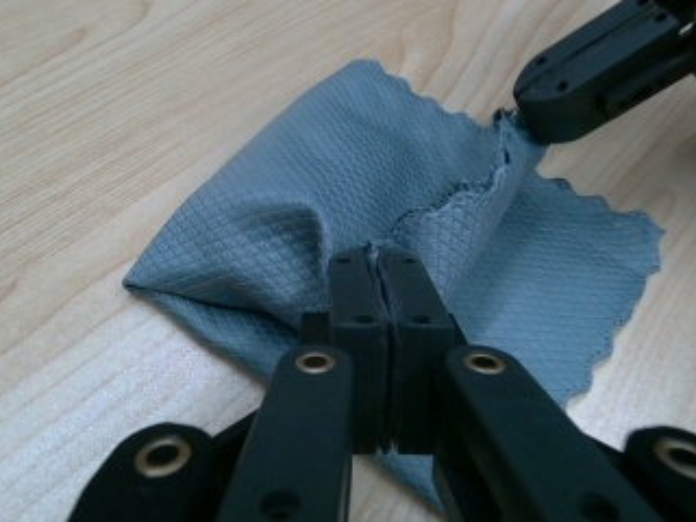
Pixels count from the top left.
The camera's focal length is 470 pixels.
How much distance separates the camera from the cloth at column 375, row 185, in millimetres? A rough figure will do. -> approx. 141 mm
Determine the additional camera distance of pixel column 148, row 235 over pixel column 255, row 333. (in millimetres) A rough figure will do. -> approx. 31 mm
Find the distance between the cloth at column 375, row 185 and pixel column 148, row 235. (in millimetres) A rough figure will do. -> approx. 72 mm
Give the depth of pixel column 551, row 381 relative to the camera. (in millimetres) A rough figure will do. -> approx. 135 mm
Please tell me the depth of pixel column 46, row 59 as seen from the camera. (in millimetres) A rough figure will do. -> approx. 186 mm
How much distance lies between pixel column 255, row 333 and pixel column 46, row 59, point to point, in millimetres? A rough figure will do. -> approx. 159 mm
